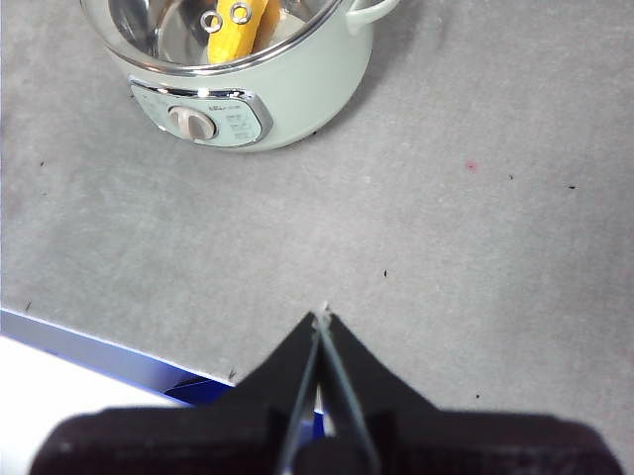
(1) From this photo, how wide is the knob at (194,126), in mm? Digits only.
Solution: 39
